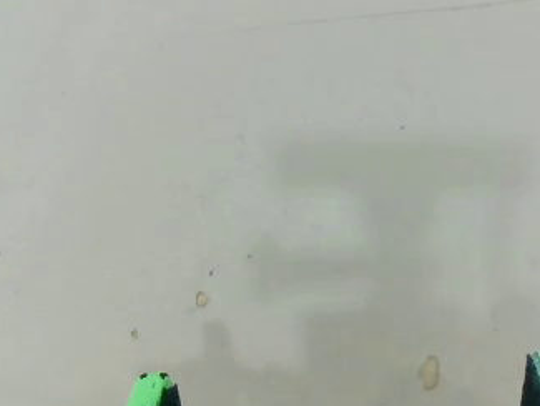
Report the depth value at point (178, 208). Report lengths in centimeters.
about 19.5 centimeters

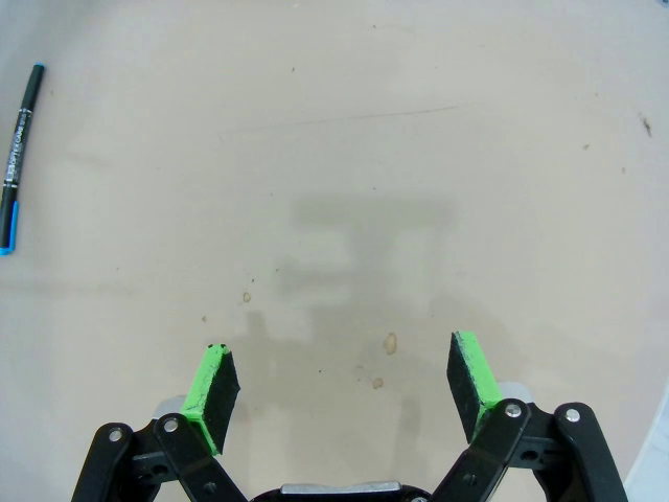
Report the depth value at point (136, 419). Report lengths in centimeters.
about 19.3 centimeters

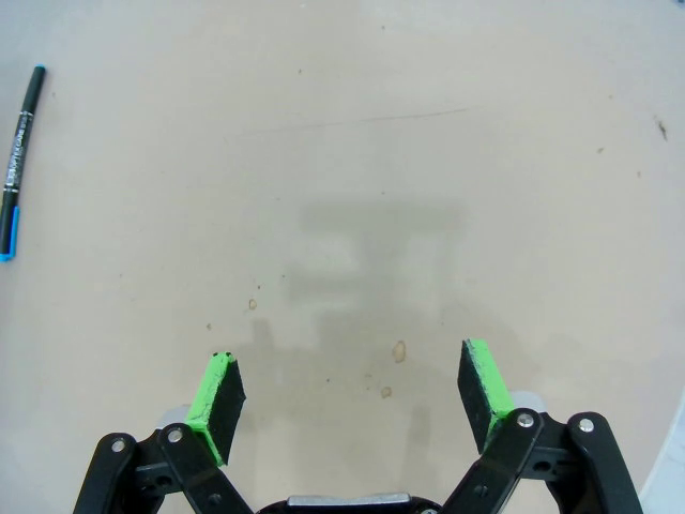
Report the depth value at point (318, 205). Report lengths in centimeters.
about 18.8 centimeters

